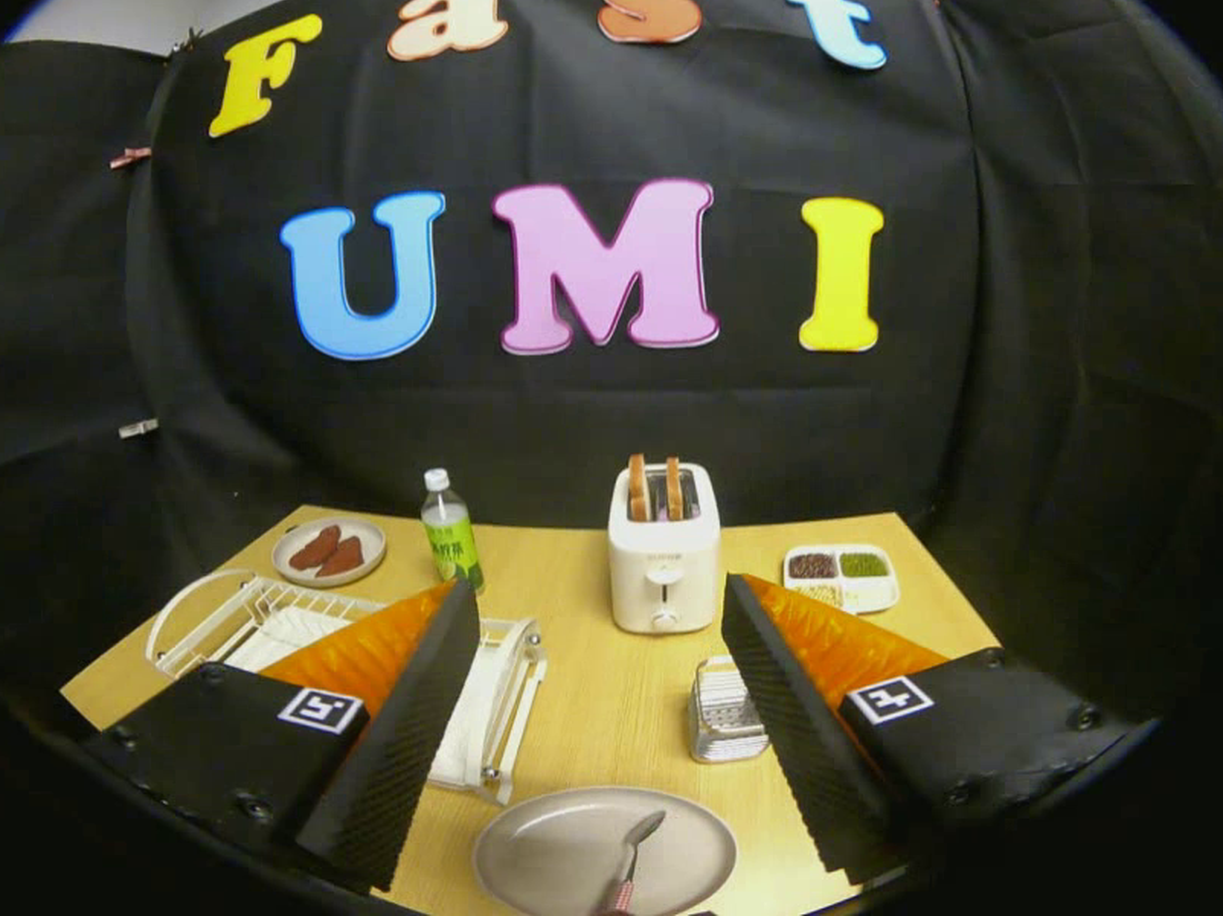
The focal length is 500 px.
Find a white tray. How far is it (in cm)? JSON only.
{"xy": [841, 576], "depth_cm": 57.6}
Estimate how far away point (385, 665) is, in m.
0.09
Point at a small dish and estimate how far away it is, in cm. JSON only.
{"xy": [330, 552], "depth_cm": 65.6}
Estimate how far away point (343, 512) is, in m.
0.84
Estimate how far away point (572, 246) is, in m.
0.74
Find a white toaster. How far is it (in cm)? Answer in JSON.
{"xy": [662, 554], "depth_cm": 48.3}
